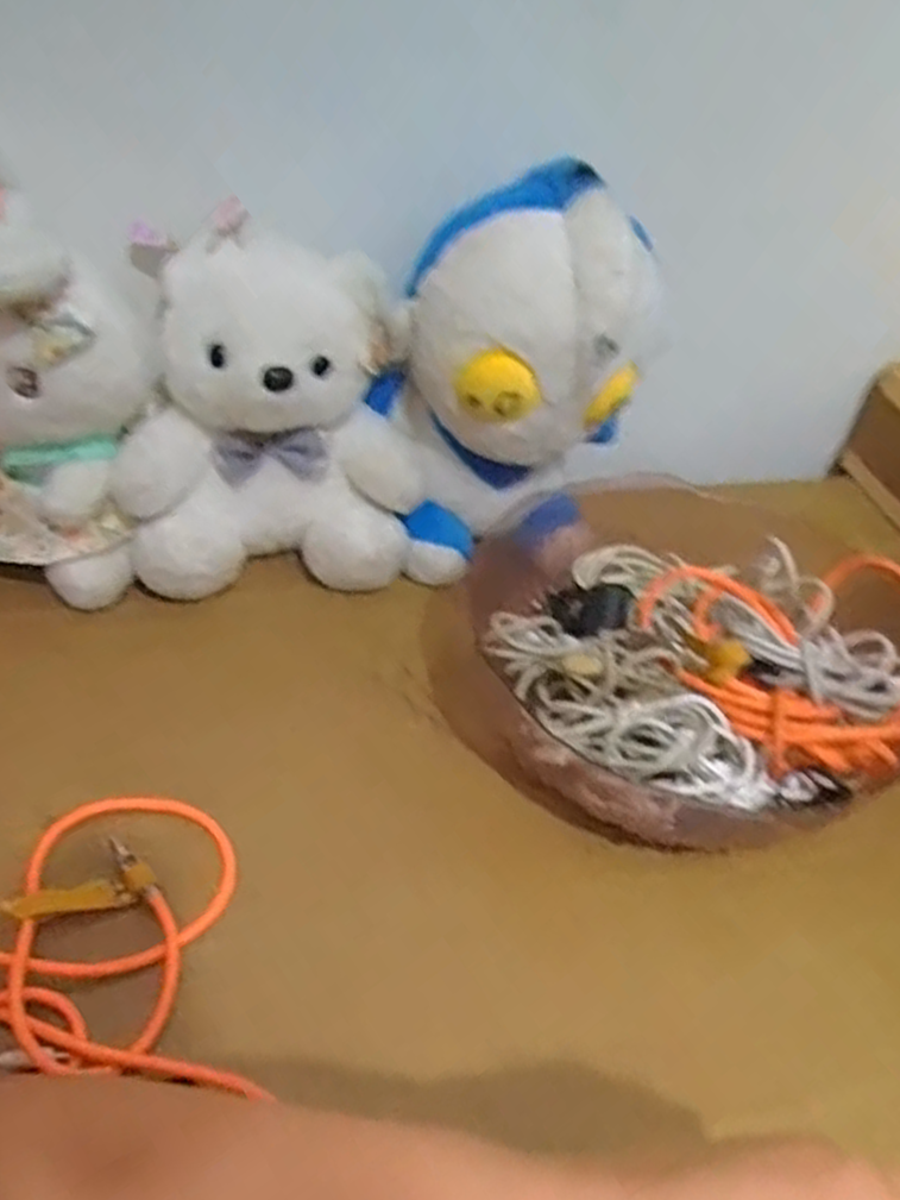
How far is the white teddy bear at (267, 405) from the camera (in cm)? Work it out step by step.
Edges: (228, 214), (228, 585)
Real size ≈ 22.8 cm
Size in pixels = 585 − 214 = 371 px
Focal length ≈ 910 px
Depth = focal length × real size ÷ size in pixels = 910 × 22.8 ÷ 371 = 55.9 cm
